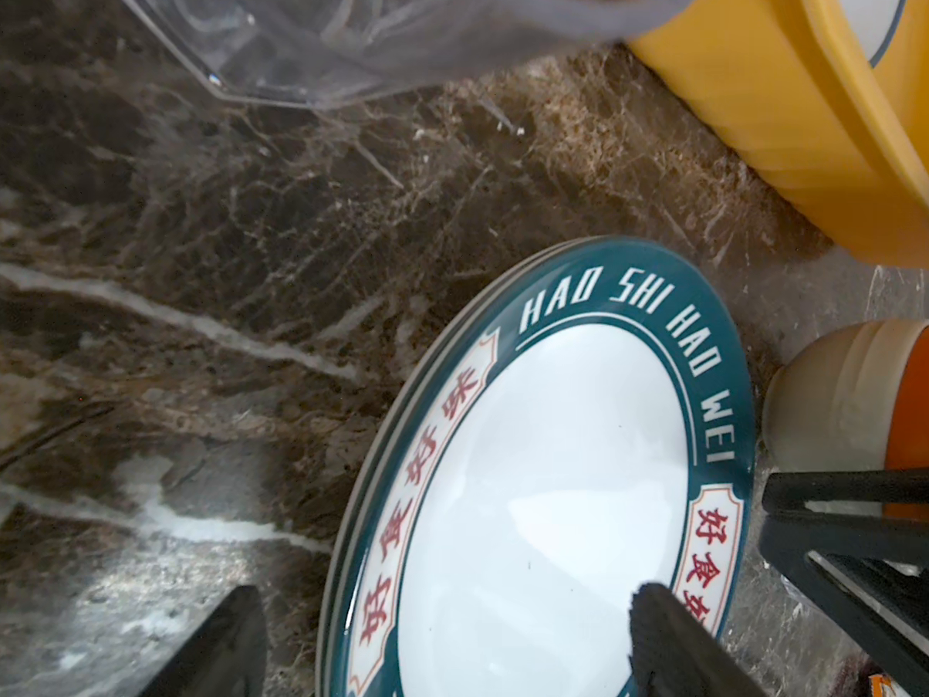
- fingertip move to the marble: left 7cm, up 4cm and forward 3cm
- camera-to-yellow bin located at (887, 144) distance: 17cm
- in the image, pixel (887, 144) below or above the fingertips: above
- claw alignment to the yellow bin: right 15cm and up 6cm
